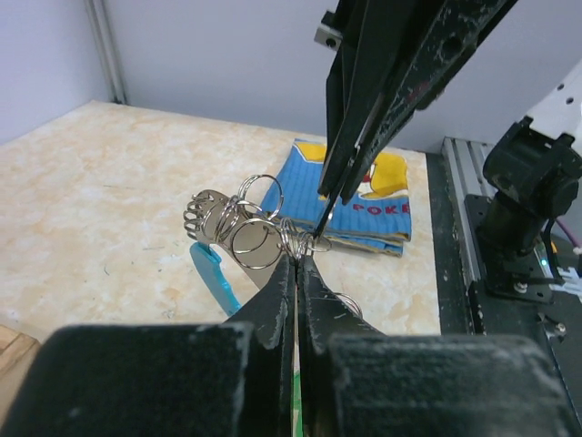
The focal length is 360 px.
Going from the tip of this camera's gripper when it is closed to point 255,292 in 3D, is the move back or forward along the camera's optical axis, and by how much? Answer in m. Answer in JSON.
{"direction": "forward", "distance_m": 0.230}

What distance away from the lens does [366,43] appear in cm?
13.7

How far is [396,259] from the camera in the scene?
0.431 m

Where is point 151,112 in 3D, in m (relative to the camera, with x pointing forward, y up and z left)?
(0.729, 0.220, 0.298)

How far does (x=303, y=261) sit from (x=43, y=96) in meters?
0.740

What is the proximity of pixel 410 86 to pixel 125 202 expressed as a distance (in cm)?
44.3

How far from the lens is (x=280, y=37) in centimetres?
66.4

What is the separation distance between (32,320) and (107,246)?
0.361 ft

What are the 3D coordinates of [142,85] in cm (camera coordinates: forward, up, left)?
(79.6, 30.2, 34.6)

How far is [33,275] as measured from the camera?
1.239 feet

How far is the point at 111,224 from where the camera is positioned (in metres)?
0.449

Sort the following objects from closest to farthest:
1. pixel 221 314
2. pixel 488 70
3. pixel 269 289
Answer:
pixel 269 289, pixel 221 314, pixel 488 70

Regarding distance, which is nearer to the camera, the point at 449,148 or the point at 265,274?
the point at 265,274

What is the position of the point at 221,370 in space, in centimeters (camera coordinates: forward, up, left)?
(3.2, -1.3, 0.7)

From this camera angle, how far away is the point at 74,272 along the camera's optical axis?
0.384 m

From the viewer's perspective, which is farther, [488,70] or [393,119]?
[488,70]

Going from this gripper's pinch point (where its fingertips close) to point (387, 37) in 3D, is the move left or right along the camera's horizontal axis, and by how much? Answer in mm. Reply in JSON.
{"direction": "right", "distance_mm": 34}

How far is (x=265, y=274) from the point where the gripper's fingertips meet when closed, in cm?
1.8

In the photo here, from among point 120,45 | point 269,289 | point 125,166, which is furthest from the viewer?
point 120,45

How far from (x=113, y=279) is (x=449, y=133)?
2.114ft

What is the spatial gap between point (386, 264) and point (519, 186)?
0.162 m

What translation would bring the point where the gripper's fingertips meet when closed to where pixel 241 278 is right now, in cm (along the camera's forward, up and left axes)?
(24.4, -4.6, 6.1)

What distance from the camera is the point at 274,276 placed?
11.7 cm

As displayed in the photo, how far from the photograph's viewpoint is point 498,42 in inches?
23.20

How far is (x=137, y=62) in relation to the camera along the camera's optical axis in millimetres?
765

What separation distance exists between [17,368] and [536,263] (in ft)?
1.697
